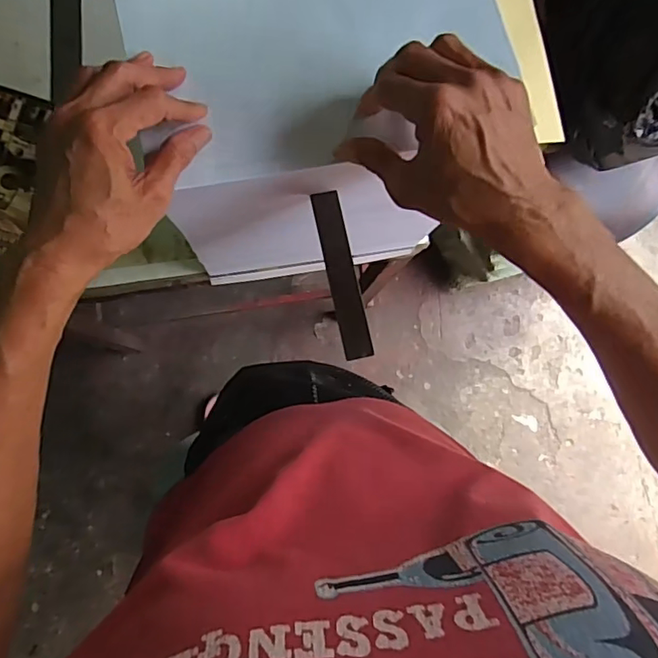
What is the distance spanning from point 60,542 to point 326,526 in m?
1.397

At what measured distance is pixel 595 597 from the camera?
210 millimetres

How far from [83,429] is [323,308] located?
722mm

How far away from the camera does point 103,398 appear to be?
55.45 inches

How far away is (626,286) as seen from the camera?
0.322 meters

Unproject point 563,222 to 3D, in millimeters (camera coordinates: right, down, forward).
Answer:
(138, -63, 317)

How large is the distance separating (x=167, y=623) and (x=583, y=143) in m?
1.150

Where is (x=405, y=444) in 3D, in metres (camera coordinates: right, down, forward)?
(0.050, 0.075, 0.346)

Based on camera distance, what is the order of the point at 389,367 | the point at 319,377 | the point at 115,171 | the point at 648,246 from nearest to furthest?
the point at 115,171
the point at 319,377
the point at 389,367
the point at 648,246

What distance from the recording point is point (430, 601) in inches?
8.54

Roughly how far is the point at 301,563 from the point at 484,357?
1382 mm

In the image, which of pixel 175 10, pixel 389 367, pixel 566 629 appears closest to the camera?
pixel 566 629

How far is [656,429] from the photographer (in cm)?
35.2

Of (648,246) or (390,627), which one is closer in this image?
(390,627)

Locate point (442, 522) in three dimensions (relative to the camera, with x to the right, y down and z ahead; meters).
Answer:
(0.058, 0.100, 0.277)

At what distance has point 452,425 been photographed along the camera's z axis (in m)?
1.528

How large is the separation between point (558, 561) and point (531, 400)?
142.6cm

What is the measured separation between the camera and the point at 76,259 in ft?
1.013

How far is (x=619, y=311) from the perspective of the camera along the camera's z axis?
32.0 centimetres

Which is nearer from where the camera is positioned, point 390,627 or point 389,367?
point 390,627

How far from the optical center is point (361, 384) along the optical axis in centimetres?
53.5

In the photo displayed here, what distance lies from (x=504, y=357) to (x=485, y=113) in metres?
1.344

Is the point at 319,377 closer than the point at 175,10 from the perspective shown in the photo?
No
